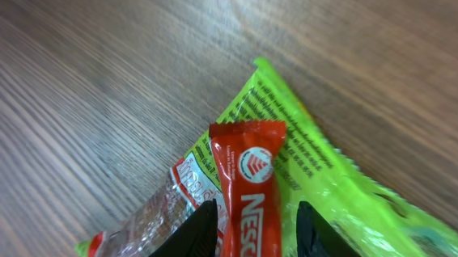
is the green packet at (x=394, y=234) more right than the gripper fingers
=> Yes
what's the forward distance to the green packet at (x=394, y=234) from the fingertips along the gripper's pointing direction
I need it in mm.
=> 10 millimetres from the fingertips.
